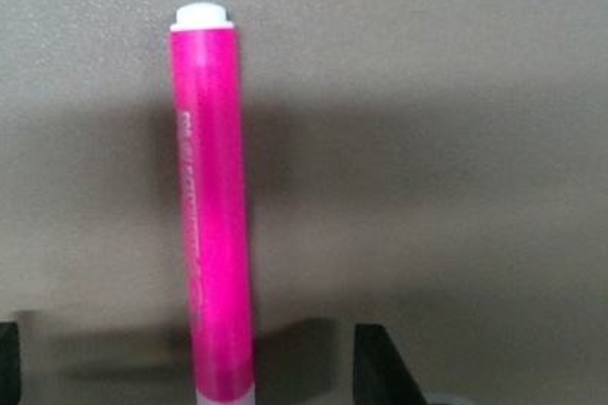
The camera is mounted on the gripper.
Question: Work out how far the marker at (217, 220) is from the camera's viewpoint.
Answer: Roughly 14 centimetres.

Question: sideways and vertical correction to aim the gripper at the marker at (217, 220)?
Answer: 1 centimetre right, 4 centimetres up.

